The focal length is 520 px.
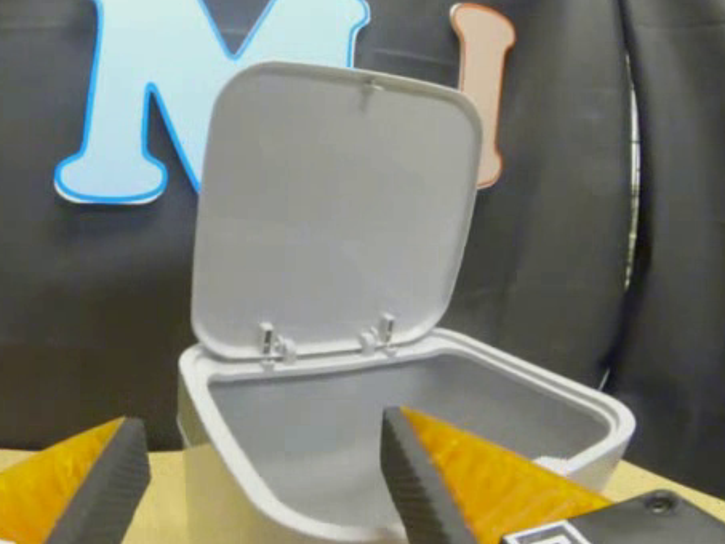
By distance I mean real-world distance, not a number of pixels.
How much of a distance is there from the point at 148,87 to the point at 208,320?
0.360m

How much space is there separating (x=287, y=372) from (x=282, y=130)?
0.185 m

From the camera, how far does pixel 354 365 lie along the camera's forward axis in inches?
14.74

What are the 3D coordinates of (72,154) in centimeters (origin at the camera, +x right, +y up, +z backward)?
(-32.1, 14.4, -49.0)

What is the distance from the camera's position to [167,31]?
499 mm

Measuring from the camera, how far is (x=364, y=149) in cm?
34.3

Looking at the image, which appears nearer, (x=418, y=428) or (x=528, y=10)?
(x=418, y=428)

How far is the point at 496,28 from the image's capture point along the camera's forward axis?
0.770 metres

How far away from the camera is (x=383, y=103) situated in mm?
339

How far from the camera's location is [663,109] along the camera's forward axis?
85.3 centimetres

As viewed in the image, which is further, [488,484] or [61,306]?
[61,306]

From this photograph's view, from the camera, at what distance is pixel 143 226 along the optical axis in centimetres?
55.5

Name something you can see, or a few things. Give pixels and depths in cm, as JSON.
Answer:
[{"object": "bin", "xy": [340, 535], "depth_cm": 16.4}]

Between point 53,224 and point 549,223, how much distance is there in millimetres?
775

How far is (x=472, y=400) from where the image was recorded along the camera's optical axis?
0.382m

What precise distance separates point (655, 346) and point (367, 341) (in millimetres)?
704

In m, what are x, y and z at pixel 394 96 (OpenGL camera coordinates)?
(0.026, 0.139, -0.343)

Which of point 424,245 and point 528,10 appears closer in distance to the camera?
point 424,245
